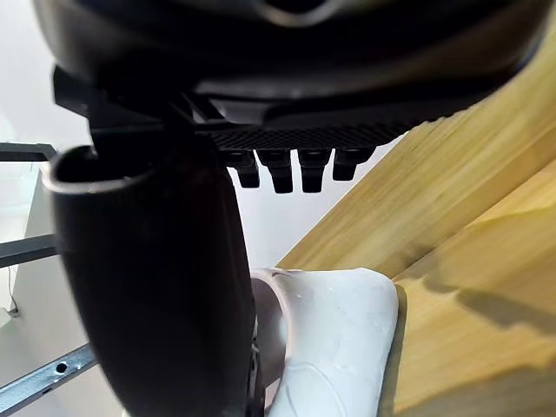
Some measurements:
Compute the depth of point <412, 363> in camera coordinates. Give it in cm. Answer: Around 12.1 centimetres.
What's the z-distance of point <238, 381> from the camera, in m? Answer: 0.065 metres.
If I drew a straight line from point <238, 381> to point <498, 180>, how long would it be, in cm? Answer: That's roughly 13.7 centimetres.
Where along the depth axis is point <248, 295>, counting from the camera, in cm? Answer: I'd estimate 6.6 centimetres.
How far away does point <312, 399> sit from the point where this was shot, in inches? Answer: About 3.7 inches.
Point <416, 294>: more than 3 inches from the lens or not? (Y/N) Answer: Y.
